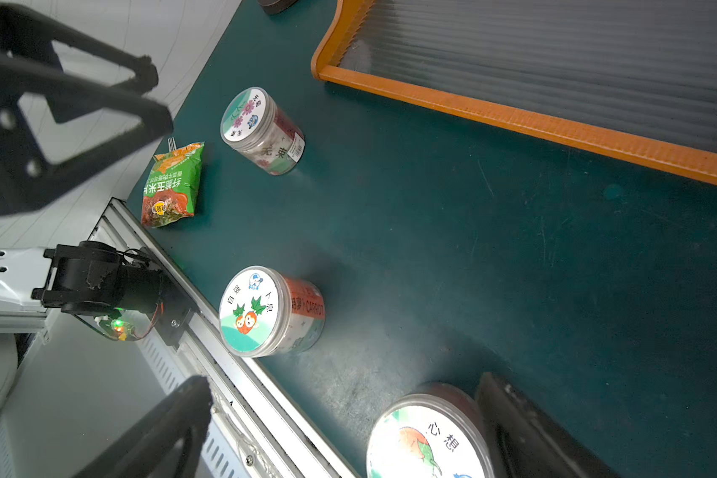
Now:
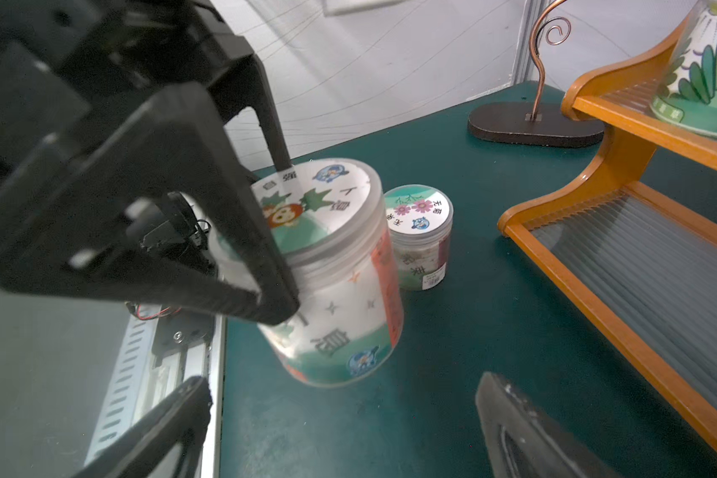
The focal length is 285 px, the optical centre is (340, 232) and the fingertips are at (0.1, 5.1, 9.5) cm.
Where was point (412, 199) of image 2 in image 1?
[240, 109]
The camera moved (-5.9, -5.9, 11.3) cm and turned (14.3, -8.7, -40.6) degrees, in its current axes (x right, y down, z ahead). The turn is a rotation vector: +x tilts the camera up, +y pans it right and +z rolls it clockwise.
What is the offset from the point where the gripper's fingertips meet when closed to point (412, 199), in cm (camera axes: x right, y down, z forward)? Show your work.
Match in image 1: (240, 109)
Lens distortion: small, but non-square pixels can throw off triangulation
Depth by eye ≈ 32.5 cm
Right of the camera ≈ 8.2 cm
Down from the camera ≈ -3.5 cm
Offset = (right, down, depth) - fingertips = (8.2, -3.5, 32.5) - (0.1, 5.1, 9.5) = (8.1, -8.6, 23.0) cm
Between the fingers? no
